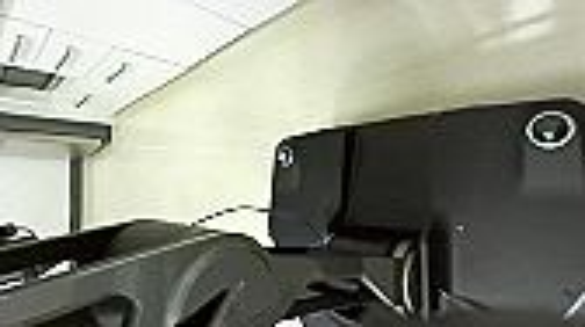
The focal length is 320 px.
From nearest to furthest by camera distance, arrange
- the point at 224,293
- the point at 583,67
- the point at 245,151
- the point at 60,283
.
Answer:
the point at 60,283, the point at 224,293, the point at 583,67, the point at 245,151

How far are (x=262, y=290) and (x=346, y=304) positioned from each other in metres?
0.238

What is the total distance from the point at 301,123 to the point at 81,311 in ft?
3.236

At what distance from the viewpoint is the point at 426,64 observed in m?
0.869

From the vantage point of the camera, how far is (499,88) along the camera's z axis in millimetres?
754

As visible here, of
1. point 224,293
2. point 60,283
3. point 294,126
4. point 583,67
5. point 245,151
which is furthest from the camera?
point 245,151

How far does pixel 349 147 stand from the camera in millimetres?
733

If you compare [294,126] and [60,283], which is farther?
[294,126]

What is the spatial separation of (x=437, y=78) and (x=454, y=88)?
0.182ft

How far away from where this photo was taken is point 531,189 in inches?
18.66

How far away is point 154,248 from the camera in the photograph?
0.245m

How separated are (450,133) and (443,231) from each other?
0.170 meters

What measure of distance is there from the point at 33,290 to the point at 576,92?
0.917 m

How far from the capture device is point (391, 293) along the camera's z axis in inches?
19.66

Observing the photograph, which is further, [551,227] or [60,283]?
[551,227]

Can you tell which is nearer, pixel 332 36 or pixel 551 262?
pixel 551 262

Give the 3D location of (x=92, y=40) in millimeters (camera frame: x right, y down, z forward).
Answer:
(-811, -503, 1279)

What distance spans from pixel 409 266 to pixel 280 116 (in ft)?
2.783

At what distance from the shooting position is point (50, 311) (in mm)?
207

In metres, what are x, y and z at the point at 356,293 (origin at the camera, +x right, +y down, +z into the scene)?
(0.102, 0.205, 0.491)

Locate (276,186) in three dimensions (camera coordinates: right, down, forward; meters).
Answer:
(-0.040, 0.062, 0.854)

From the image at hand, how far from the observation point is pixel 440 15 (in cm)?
85.3

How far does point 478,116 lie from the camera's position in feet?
1.728
